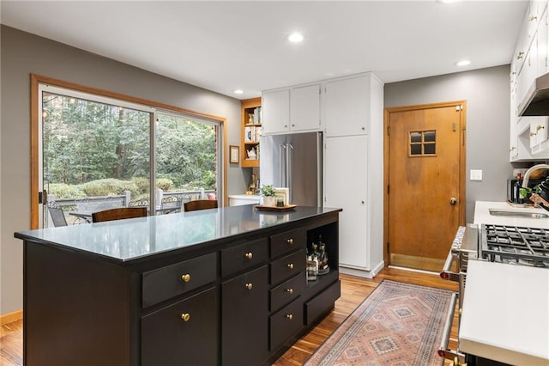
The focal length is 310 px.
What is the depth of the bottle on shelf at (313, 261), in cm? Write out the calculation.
Endpoints: (312, 243), (312, 280)
Real span ≈ 30.8 cm
Span in pixels = 280 - 243 = 37 px
Depth = focal length * real span / span in pixels = 310 * 30.8 / 37 = 258.1 cm
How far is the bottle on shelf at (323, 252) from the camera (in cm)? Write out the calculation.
Endpoints: (320, 234), (321, 274)
Real span ≈ 34.6 cm
Span in pixels = sqrt((321 - 320)^2 + (274 - 234)^2) = 40 px
Depth = focal length * real span / span in pixels = 310 * 34.6 / 40 = 268.1 cm
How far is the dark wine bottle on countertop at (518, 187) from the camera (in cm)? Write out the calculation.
Endpoints: (517, 173), (520, 203)
Real span ≈ 29.6 cm
Span in pixels = sqrt((520 - 517)^2 + (203 - 173)^2) = 30 px
Depth = focal length * real span / span in pixels = 310 * 29.6 / 30 = 305.9 cm
